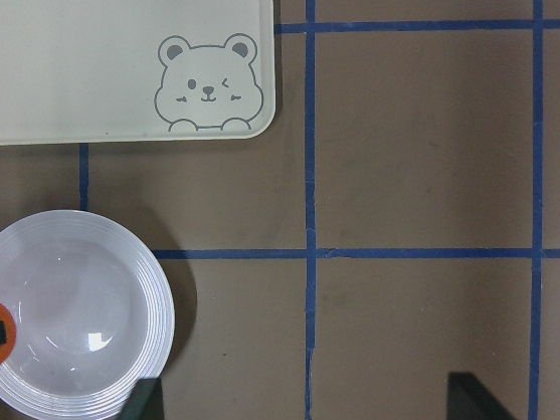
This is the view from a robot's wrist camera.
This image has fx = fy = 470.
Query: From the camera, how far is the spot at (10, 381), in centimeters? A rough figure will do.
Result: about 47 cm
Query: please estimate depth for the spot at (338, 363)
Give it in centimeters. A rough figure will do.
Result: about 50 cm
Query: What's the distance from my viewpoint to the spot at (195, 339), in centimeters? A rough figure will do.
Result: about 50 cm
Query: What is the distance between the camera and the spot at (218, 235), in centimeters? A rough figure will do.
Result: about 50 cm
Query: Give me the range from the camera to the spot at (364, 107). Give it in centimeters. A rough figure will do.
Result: about 50 cm
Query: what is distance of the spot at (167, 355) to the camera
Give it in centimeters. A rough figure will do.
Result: about 47 cm
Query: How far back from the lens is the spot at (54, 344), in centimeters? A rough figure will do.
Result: about 50 cm
